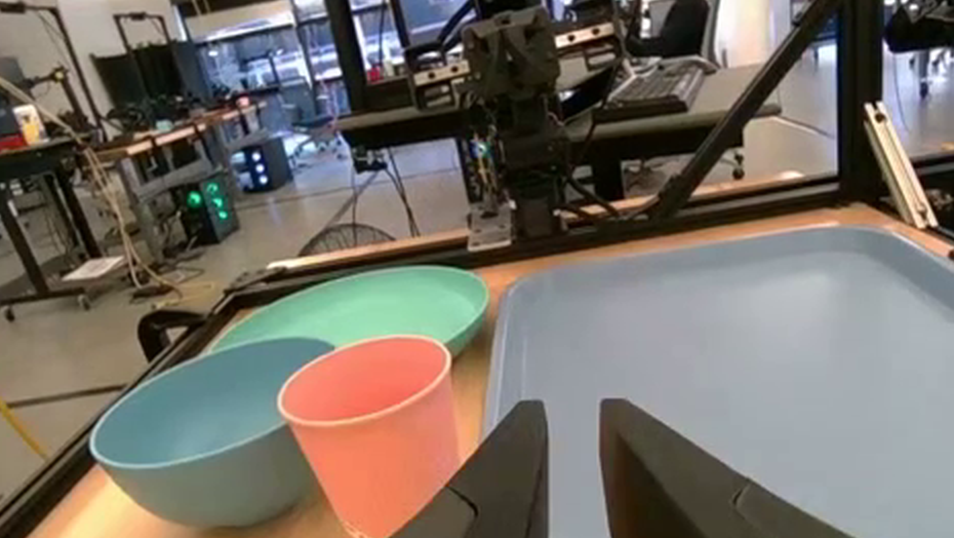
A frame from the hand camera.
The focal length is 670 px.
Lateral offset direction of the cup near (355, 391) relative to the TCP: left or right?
Left
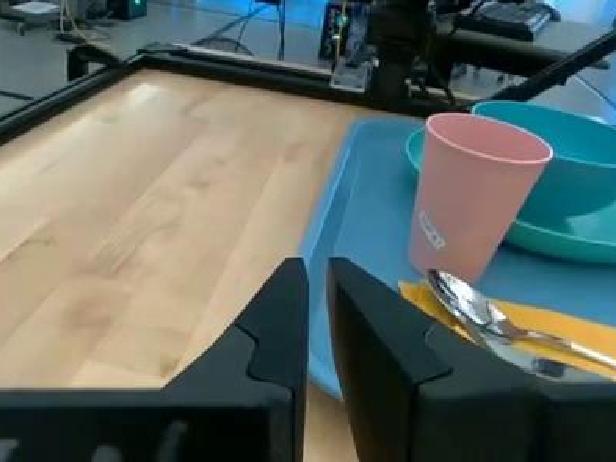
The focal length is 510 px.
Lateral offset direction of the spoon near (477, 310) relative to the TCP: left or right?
Right
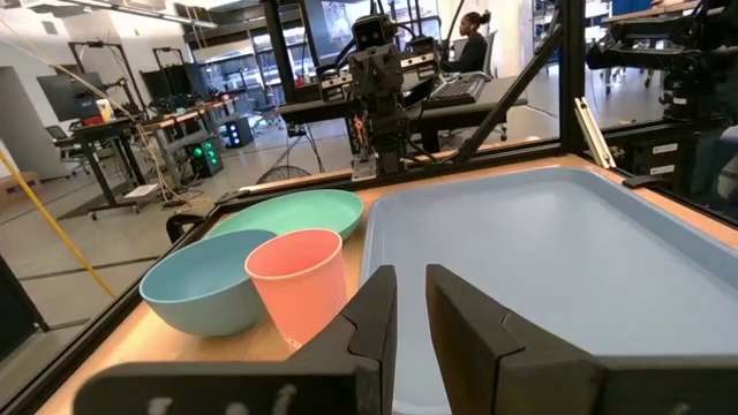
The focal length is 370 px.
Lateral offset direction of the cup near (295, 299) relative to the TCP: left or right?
Left
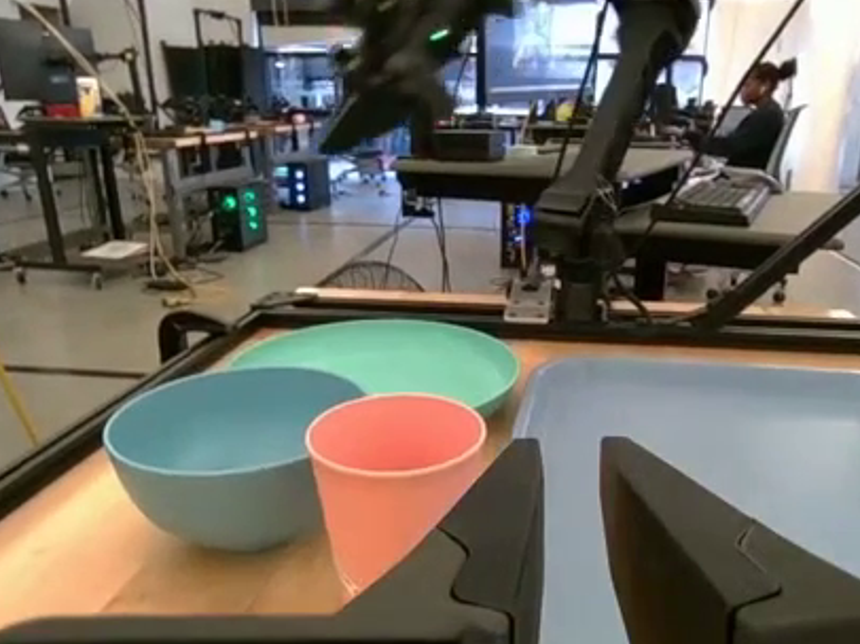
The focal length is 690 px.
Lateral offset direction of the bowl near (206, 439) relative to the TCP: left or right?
Left
